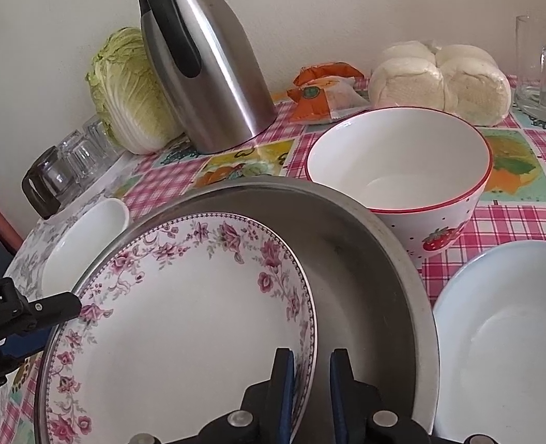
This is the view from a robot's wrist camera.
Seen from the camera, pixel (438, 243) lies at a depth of 16 cm.
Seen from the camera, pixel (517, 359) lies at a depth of 10 cm.
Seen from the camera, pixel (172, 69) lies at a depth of 34 cm.
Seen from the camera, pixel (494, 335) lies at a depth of 11 cm.
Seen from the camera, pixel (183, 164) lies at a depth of 42 cm.
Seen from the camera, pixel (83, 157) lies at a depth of 49 cm.
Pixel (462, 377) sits 10 cm from the camera.
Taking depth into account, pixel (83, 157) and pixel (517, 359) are 62 cm apart.
